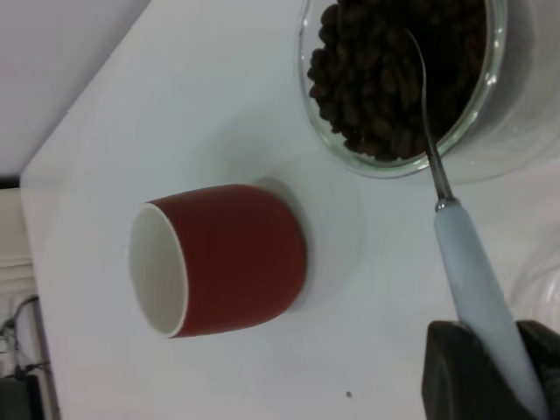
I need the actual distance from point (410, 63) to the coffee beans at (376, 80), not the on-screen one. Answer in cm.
1.3 cm
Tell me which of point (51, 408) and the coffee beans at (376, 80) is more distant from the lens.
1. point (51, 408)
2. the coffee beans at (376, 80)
1. point (51, 408)
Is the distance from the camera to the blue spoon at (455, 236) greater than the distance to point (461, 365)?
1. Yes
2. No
1. Yes
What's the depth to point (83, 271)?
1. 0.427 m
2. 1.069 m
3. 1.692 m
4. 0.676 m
4. 0.676 m
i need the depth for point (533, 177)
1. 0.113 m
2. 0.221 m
2. 0.221 m
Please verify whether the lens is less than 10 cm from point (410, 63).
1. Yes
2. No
2. No
